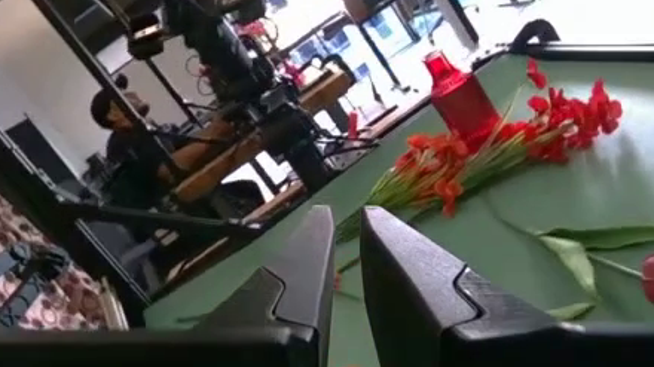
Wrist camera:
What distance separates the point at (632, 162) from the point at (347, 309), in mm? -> 279 mm
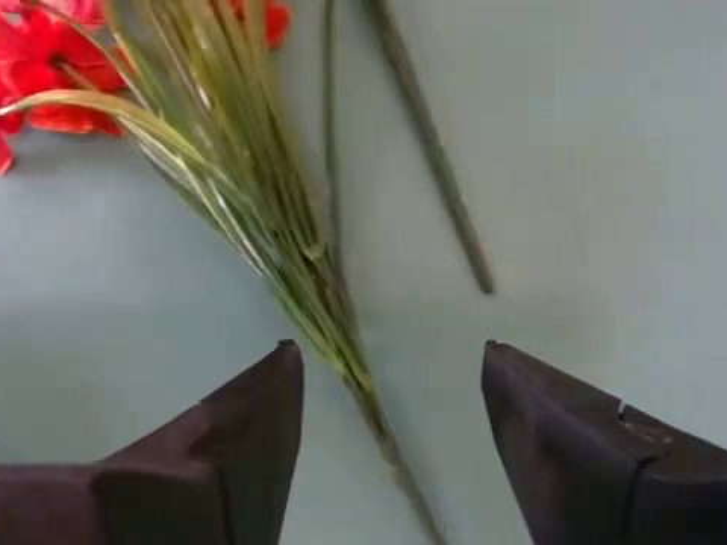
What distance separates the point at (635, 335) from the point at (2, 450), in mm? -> 230 mm
